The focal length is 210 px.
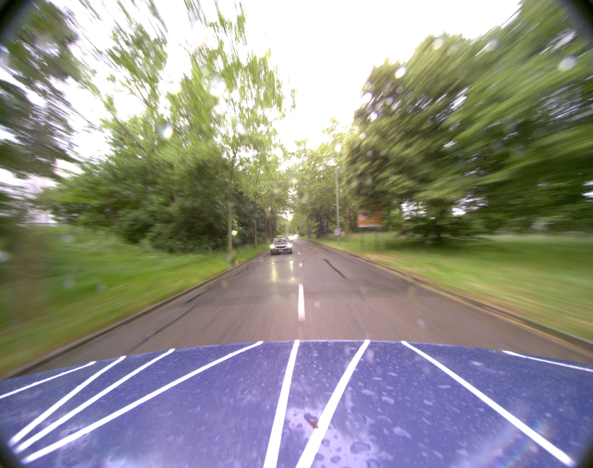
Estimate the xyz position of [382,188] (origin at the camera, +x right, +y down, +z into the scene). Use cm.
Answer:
(436, -243, 1067)

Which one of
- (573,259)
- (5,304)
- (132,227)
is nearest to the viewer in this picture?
(5,304)

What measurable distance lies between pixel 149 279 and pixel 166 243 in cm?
968

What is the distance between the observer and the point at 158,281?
7.68 metres

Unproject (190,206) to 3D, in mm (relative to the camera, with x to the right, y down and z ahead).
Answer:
(-7111, -1947, 13768)

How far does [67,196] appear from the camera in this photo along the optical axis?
55.2ft

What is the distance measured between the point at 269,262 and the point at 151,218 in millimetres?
11466

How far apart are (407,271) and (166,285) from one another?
882 centimetres

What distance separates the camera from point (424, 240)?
39.7 ft

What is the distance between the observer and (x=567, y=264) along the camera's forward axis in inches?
218

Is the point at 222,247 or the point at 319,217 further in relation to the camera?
the point at 319,217

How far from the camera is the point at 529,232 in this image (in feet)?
63.9

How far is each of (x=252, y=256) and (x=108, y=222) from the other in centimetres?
1184

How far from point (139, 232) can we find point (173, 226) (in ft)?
10.9

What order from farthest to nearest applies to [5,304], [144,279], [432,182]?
[432,182], [144,279], [5,304]

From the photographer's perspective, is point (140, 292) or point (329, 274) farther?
point (329, 274)

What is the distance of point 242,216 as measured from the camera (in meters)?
24.2

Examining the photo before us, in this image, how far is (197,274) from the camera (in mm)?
8851

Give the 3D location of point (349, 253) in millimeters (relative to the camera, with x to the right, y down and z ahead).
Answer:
(3992, 1334, 16149)

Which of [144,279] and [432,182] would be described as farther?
[432,182]

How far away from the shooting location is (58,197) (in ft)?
53.3

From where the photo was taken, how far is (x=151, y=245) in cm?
1403

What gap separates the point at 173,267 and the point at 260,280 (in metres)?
5.28
